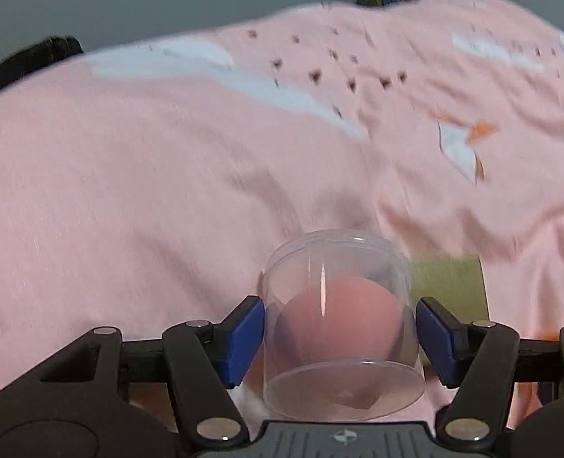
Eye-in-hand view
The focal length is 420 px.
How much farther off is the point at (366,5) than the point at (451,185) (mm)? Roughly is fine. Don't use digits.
One thousand five hundred thirty millimetres.
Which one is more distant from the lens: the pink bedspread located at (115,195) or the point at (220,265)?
The point at (220,265).
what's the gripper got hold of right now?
It's holding a clear, round-sided container-like object that looks pink in the middle.
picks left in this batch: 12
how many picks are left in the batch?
There are 12 picks left.
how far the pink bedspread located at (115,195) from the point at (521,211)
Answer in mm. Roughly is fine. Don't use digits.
Three hundred nineteen millimetres.
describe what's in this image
A gripper with blue pads holds a clear cylindrical object in front of a pink patterned fabric, with a greenish flat item partly hidden behind it.
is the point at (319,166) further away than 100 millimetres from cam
Yes.
